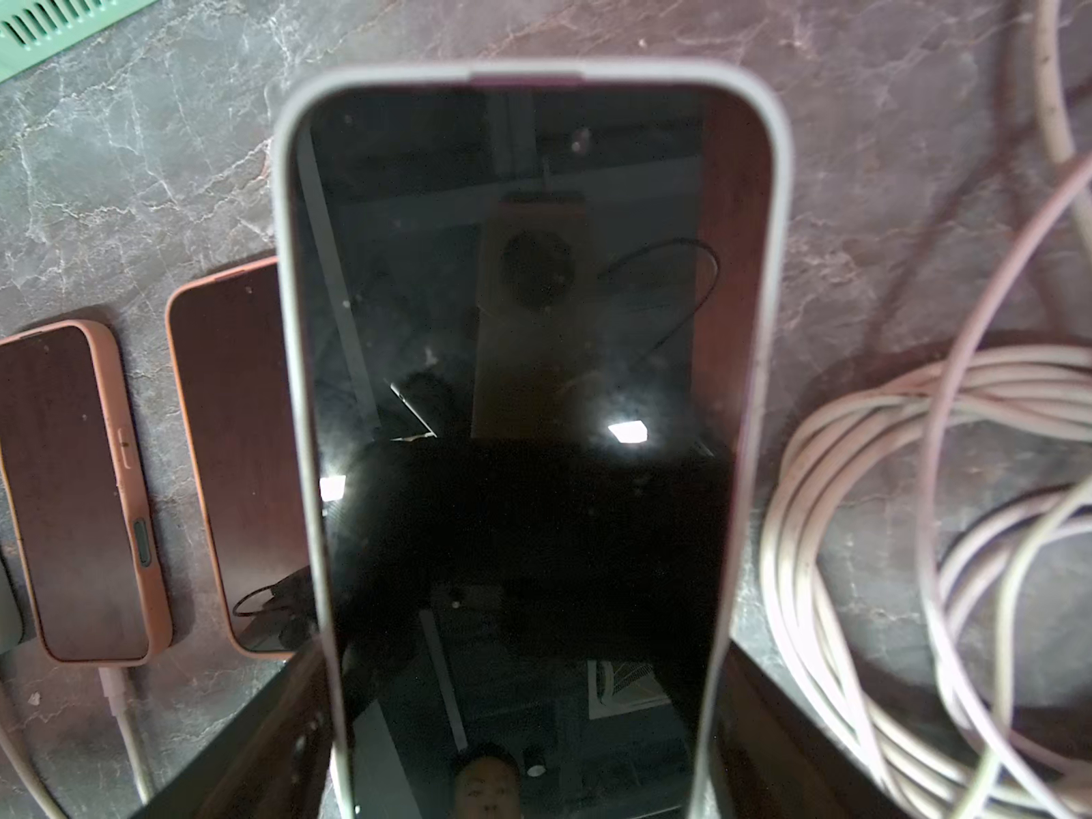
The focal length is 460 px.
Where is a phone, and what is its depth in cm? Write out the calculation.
Position in the image: (53, 373)
Edges: (43, 327), (110, 664)
Size in pixels = √((110 − 43)² + (664 − 327)²) = 344 px
Actual size ≈ 15.2 cm
Depth = focal length × actual size ÷ size in pixels = 460 × 15.2 ÷ 344 = 20.3 cm
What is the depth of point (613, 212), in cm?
7.1
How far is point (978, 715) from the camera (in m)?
0.121
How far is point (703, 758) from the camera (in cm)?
8.7
